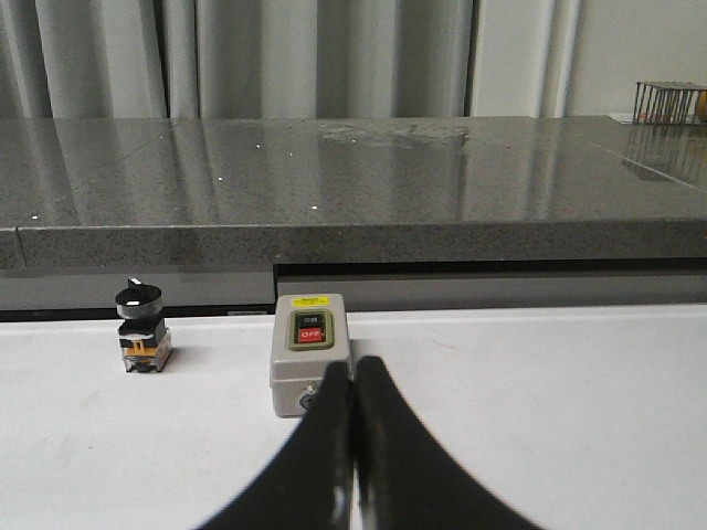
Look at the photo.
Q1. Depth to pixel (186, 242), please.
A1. approximately 500mm

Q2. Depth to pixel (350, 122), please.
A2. approximately 1065mm

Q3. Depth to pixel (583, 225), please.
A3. approximately 514mm

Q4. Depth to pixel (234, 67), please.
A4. approximately 1072mm

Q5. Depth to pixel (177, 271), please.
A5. approximately 521mm

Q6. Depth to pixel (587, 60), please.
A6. approximately 1097mm

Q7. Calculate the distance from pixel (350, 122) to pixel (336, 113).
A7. approximately 98mm

